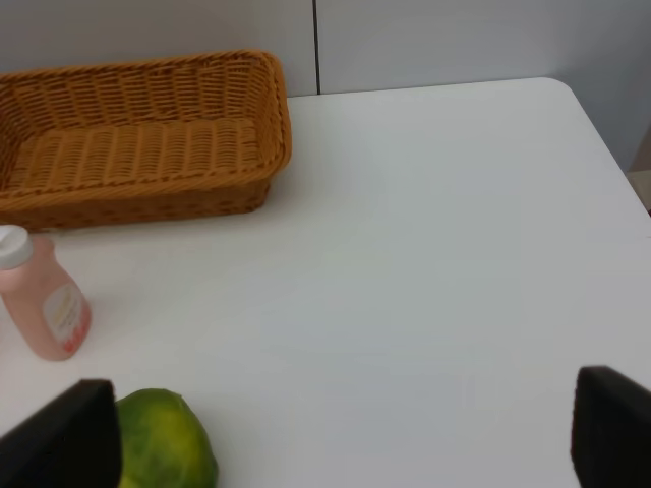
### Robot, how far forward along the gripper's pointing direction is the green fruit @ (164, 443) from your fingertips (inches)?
7 inches

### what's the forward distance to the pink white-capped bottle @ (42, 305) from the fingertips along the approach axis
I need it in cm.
27 centimeters

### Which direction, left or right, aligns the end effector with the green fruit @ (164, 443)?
Left

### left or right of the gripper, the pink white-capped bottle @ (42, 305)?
Left

